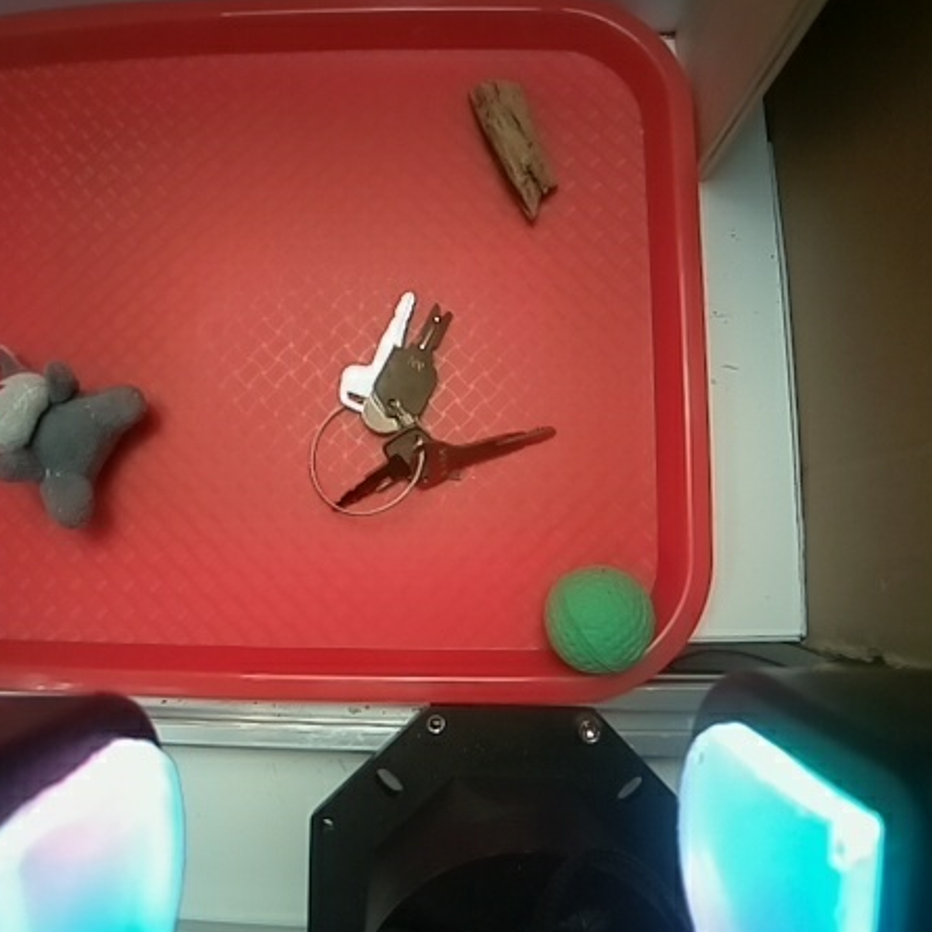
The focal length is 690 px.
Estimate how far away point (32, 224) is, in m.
0.320
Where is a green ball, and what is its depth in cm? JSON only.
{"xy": [600, 615], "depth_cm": 26.2}
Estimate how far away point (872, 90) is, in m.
0.234
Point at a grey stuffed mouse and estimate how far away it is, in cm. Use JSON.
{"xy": [38, 425], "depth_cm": 28.1}
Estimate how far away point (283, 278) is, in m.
0.314
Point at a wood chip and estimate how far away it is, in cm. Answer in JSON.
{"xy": [510, 147], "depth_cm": 30.6}
